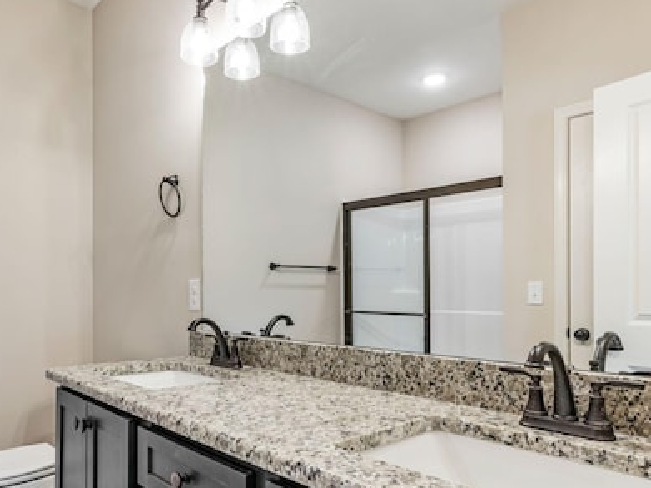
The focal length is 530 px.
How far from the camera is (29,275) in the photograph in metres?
2.46

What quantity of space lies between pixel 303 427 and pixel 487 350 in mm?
491

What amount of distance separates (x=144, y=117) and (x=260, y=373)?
1.34 meters

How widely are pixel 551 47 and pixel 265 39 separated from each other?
0.98 m

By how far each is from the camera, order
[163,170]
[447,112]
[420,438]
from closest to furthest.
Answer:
[420,438] < [447,112] < [163,170]

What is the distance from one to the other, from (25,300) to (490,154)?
2.23 m

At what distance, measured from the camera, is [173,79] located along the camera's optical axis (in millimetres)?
2159

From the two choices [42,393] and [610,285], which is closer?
[610,285]

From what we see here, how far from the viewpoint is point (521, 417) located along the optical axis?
1.05 metres

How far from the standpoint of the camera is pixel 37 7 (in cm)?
259

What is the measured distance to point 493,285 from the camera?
4.08 ft

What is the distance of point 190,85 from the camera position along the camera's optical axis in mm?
2070

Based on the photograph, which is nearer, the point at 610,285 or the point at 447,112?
the point at 610,285

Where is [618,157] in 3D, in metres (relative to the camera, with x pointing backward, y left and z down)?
(-1.06, -0.55, -0.16)

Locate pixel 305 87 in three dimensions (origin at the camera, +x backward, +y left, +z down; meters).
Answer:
(-1.75, 0.07, -0.50)

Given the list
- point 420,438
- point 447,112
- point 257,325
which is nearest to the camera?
point 420,438

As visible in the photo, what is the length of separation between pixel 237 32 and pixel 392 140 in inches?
30.4

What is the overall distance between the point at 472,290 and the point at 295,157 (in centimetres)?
76

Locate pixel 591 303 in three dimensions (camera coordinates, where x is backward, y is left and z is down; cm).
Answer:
(-108, -52, 12)

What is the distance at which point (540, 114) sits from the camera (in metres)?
1.19

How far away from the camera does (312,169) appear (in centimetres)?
170

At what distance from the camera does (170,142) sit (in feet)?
7.08

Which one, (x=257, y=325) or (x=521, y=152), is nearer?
(x=521, y=152)
